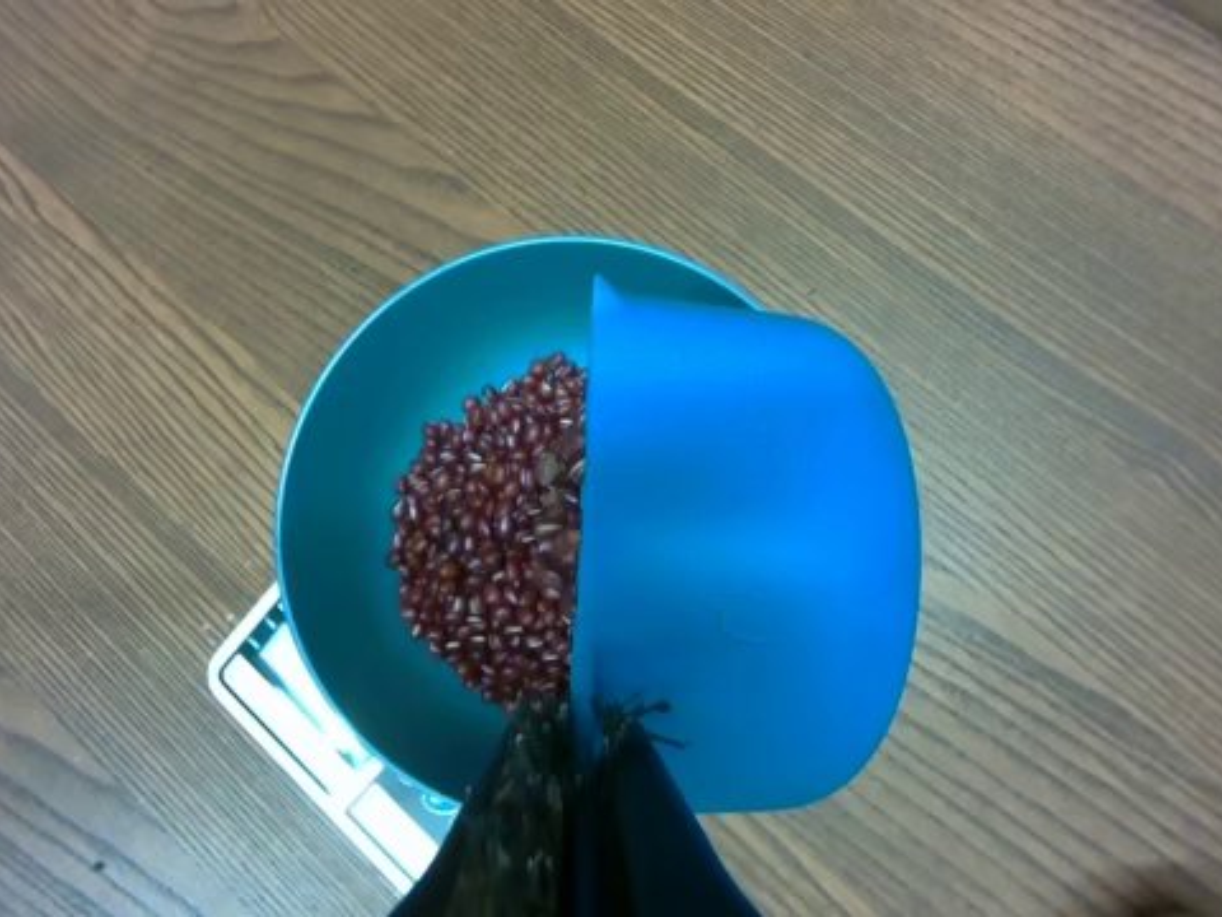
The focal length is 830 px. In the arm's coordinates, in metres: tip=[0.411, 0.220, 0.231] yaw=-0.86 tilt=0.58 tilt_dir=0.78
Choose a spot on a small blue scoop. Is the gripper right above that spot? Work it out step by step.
Small blue scoop: pixel (747, 612)
Spot straight below the gripper: (624, 631)
Error right in the image ≈ 0.018 m
Error up in the image ≈ 0.016 m
Image right, in the arm's axes = (cos(yaw), sin(yaw)) = (cos(-0.86), sin(-0.86)) = (0.652, -0.758)
Image up, in the arm's axes = (-sin(yaw), cos(yaw)) = (0.758, 0.652)
Move = error right × image right + error up × image up = 0.018 × (0.652, -0.758) + 0.016 × (0.758, 0.652) = (0.024, -0.003) m
New position = tip + move = (0.411, 0.220) + (0.024, -0.003) = (0.435, 0.217) m
Length of the move = √(0.024² + (-0.003)²) = 0.024 m
Lined up (within 0.02 m)? 0.024 ≥ 0.02, so no
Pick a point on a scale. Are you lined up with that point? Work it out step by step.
Scale: pixel (390, 816)
Spot straight below the gripper: (624, 631)
Error right in the image ≈ -0.088 m
Error up in the image ≈ -0.068 m
Image right, in the arm's axes = (cos(yaw), sin(yaw)) = (cos(-0.86), sin(-0.86)) = (0.652, -0.758)
Image up, in the arm's axes = (-sin(yaw), cos(yaw)) = (0.758, 0.652)
Move = error right × image right + error up × image up = -0.088 × (0.652, -0.758) + (-0.068) × (0.758, 0.652) = (-0.109, 0.022) m
New position = tip + move = (0.411, 0.220) + (-0.109, 0.022) = (0.302, 0.242) m
Length of the move = √((-0.109)² + 0.022²) = 0.111 m
Lined up (within 0.02 m)? 0.111 ≥ 0.02, so no
